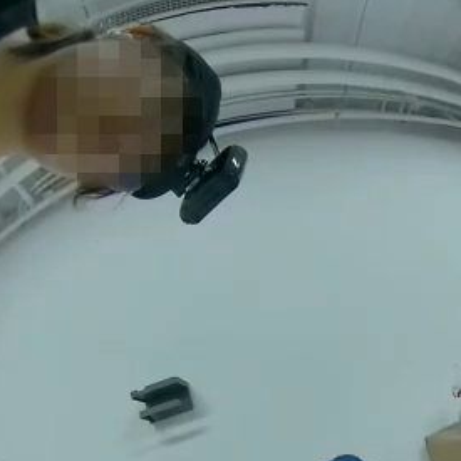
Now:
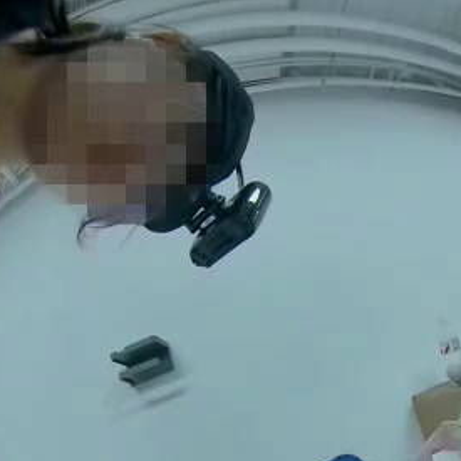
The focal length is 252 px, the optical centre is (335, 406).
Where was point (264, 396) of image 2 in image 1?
[282, 437]
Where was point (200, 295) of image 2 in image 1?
[219, 332]
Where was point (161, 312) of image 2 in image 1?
[183, 352]
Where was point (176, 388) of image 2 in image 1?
[196, 427]
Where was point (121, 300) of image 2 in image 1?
[140, 336]
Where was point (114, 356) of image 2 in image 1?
[135, 394]
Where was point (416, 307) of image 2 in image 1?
[429, 349]
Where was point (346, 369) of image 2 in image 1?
[361, 411]
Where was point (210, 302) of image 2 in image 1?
[229, 343]
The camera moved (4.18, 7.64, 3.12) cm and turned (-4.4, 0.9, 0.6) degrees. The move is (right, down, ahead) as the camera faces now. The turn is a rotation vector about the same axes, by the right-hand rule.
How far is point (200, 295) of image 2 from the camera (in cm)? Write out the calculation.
Match in image 1: (219, 332)
Lens distortion: too large to triangulate
Estimated depth ≈ 78.5 cm
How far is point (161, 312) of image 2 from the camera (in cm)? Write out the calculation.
Match in image 1: (183, 352)
Lens distortion: too large to triangulate
Estimated depth ≈ 75.9 cm
